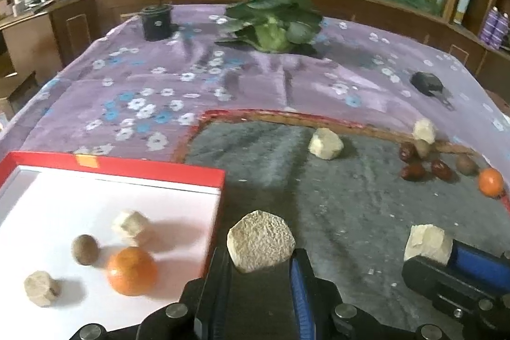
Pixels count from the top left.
Input: Pick the item nearer the photo's right edge: the beige lumpy chunk or the brown nut near <84, 249>?
Output: The beige lumpy chunk.
Input: Which one is the better candidate to be covered up by placing the other over it, the beige lumpy chunk or the black jar?
Output: The beige lumpy chunk.
Input: If rows were numbered upward starting from the bottom edge, which of the beige lumpy chunk or the black jar would be in a lower-numbered row?
Output: The beige lumpy chunk.
Input: If this photo were printed on thin paper and held up to a light, would the beige lumpy chunk look to the left or right of the brown nut near <84, 249> when seen from the front?
Output: Right.
Input: If a reach ended at the black jar instead of the leafy plant, which way must the arm go to fix it, right or left?
Output: Right.
Input: Would placing the black jar require less free space than placing the beige lumpy chunk?
Output: No.
